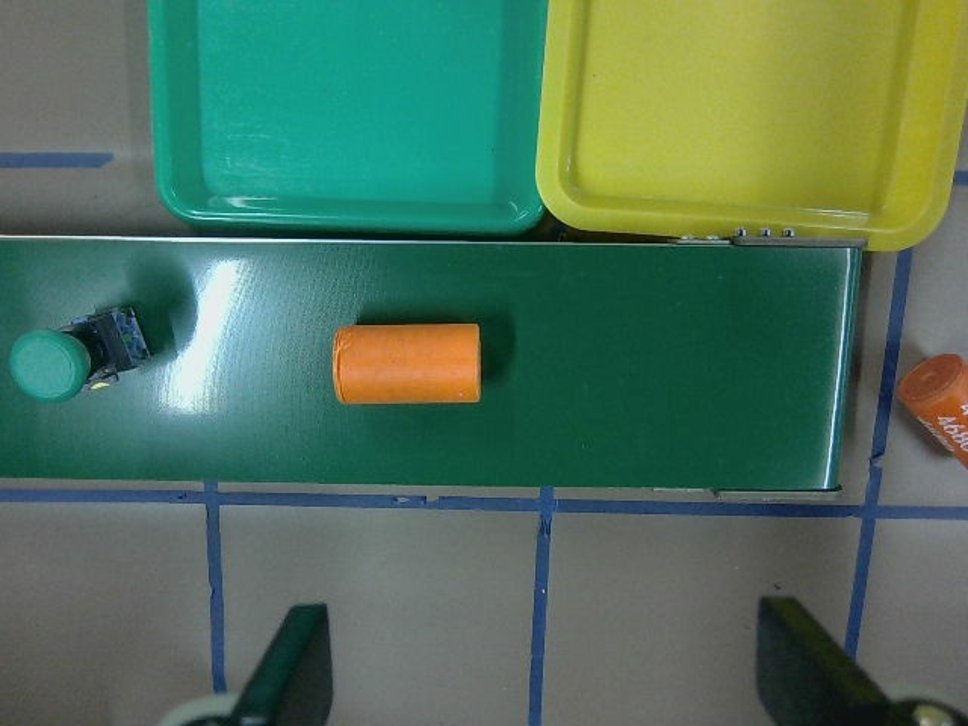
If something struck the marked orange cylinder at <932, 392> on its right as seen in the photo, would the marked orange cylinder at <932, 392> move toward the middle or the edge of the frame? the middle
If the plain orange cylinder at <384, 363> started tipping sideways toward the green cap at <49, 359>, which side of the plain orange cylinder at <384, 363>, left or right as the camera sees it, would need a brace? left
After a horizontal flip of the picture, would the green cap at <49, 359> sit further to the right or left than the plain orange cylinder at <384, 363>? right
